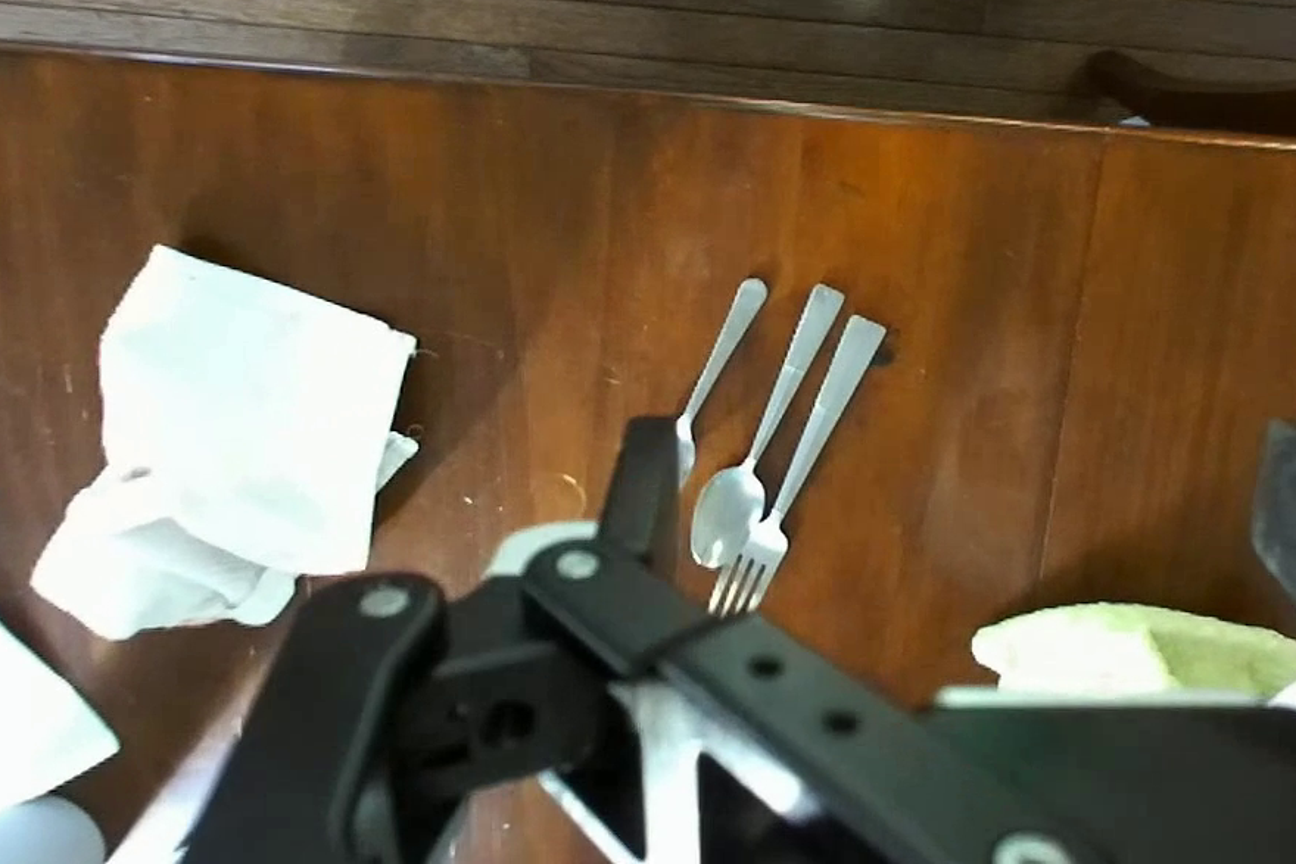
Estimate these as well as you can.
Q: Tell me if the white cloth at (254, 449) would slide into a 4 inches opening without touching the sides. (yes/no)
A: no
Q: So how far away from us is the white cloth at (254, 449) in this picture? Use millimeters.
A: 550 millimeters
